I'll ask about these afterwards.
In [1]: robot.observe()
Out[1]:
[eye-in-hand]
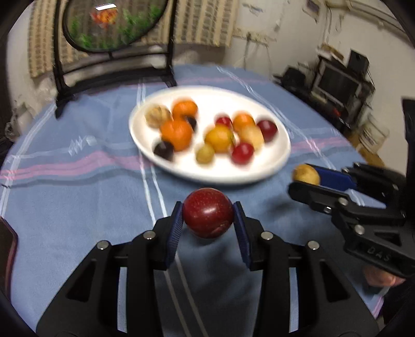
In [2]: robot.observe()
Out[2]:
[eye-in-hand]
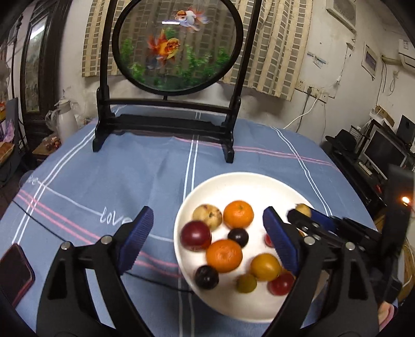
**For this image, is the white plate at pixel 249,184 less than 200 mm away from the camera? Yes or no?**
No

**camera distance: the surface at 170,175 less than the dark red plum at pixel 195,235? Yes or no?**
No

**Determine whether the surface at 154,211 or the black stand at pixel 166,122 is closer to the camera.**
Pretty sure it's the surface at 154,211.

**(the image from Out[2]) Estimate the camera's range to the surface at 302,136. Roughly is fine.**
Around 588 mm.

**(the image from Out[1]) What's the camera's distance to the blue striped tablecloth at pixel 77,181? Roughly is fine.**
About 159 mm from the camera.

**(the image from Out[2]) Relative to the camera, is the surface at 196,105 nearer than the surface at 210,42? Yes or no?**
No

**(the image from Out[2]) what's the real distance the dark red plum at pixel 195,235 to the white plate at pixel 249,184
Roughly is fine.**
About 160 mm, straight-line.

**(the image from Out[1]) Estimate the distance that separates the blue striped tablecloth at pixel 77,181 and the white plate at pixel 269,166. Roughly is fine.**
About 248 mm apart.

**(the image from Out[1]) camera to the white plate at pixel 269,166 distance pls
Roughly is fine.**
I'd estimate 180 mm.

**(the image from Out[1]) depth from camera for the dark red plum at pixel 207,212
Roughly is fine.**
100 mm from the camera.

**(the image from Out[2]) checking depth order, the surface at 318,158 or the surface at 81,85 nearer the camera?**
The surface at 318,158 sits closer.

